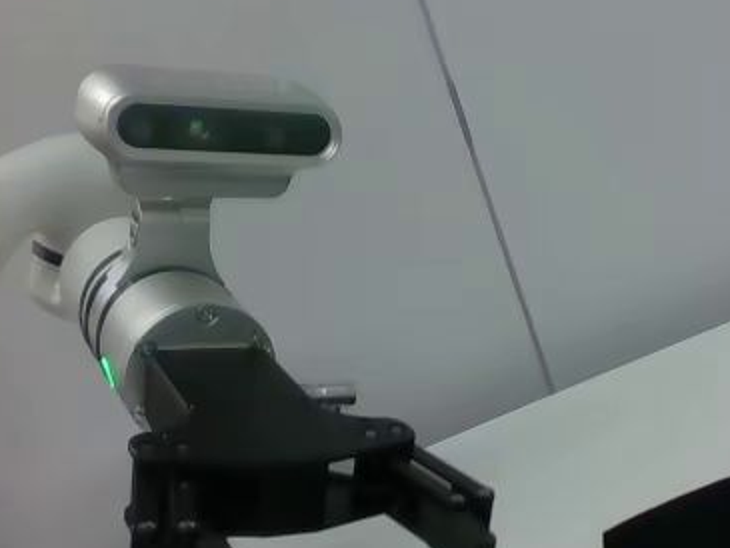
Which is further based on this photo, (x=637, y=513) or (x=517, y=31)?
(x=517, y=31)

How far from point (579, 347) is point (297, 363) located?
0.692 ft

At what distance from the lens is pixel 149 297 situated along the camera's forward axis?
0.52 meters

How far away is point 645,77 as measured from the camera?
2.835 ft

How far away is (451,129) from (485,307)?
132mm

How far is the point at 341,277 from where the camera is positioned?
2.794ft

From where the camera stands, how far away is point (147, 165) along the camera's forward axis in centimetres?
49.3

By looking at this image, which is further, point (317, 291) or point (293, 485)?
point (317, 291)

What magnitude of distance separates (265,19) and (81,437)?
30.7 cm

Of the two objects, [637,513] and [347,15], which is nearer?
[637,513]

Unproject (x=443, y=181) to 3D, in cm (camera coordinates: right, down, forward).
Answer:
(5.5, -6.6, 85.3)

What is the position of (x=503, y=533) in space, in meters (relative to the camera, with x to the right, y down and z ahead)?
(0.077, 0.145, 0.674)

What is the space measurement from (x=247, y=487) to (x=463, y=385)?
493 mm

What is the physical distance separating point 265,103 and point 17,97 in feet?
1.08

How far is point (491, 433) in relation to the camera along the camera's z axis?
82.0cm

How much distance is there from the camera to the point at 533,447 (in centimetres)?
77.2

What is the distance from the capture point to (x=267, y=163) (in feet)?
1.69

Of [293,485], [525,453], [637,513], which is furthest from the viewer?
[525,453]

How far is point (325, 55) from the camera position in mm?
818

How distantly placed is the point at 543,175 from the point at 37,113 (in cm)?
34.7

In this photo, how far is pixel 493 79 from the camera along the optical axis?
2.770 ft

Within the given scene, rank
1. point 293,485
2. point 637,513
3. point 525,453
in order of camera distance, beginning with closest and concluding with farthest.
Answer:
point 293,485, point 637,513, point 525,453

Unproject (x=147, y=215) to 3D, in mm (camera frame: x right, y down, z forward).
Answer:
(-95, -26, 534)
